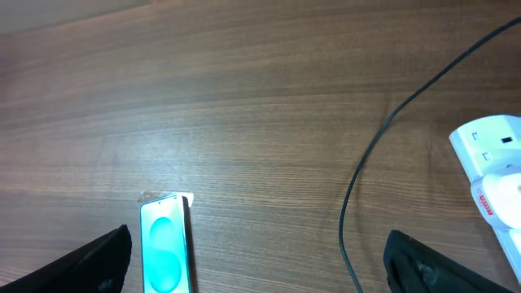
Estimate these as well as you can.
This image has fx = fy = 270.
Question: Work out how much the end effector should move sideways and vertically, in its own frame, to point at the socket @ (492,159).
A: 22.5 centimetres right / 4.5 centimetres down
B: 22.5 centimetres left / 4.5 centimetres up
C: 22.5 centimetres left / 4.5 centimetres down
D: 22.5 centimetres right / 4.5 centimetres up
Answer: A: 22.5 centimetres right / 4.5 centimetres down

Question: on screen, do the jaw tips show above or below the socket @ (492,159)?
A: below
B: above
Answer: A: below

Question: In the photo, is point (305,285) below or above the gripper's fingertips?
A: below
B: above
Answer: A: below

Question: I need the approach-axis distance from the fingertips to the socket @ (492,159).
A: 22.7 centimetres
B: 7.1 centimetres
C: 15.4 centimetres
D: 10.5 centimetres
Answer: C: 15.4 centimetres

